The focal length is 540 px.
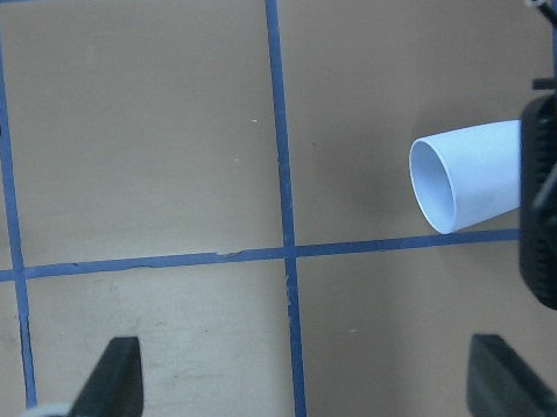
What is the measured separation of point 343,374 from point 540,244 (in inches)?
11.55

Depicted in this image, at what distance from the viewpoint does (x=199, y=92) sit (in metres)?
0.467

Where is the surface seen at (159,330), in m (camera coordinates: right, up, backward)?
(-0.104, -0.106, -0.465)

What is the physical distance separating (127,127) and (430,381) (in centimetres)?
34.3

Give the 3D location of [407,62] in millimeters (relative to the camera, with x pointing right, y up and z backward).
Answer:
(111, 127, -473)

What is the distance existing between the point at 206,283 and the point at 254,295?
1.68 inches

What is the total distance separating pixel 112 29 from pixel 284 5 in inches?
5.95

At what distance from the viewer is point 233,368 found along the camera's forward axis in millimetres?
466

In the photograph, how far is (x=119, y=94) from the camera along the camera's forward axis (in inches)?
18.31

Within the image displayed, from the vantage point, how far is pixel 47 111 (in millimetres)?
463

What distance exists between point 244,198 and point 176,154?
70mm

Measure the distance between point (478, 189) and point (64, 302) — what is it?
1.153ft

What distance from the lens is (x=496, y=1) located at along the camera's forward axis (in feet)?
1.569

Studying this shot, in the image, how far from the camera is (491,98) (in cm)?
47.6

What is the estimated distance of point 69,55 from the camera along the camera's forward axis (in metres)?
0.464

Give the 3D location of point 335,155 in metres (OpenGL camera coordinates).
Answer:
(0.049, 0.046, -0.470)

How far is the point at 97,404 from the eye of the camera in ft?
0.342

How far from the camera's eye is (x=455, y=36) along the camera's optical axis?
0.476 metres
